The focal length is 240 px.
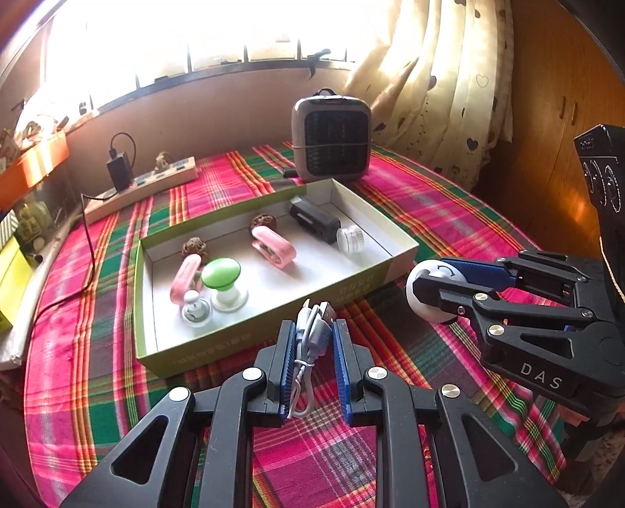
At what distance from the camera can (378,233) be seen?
0.246 meters

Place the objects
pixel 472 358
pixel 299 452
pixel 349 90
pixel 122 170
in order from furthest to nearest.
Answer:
1. pixel 349 90
2. pixel 122 170
3. pixel 472 358
4. pixel 299 452

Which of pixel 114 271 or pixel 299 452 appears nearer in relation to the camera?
pixel 299 452

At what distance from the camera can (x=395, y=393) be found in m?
0.066

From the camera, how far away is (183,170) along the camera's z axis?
0.367 meters

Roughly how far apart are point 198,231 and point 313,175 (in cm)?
18.4

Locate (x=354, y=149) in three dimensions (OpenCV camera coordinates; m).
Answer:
(0.062, -0.170, 0.319)

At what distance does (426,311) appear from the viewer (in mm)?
140

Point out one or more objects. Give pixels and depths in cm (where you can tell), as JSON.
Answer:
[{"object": "box", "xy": [399, 256], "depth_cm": 19.1}, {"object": "bundled USB cable", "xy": [312, 331]}, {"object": "plaid table", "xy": [98, 351]}]

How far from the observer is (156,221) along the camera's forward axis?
0.292 metres

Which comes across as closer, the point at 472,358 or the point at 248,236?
the point at 472,358

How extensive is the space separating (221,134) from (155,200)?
276mm

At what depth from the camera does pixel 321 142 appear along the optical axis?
1.000 ft

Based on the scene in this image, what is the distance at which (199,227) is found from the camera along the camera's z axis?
23.9cm

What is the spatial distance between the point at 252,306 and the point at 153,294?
4.17 inches

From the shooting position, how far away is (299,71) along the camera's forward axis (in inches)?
18.37

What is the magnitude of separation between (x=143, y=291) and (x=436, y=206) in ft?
1.258

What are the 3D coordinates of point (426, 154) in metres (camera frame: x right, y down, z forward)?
(0.377, -0.365, 0.669)
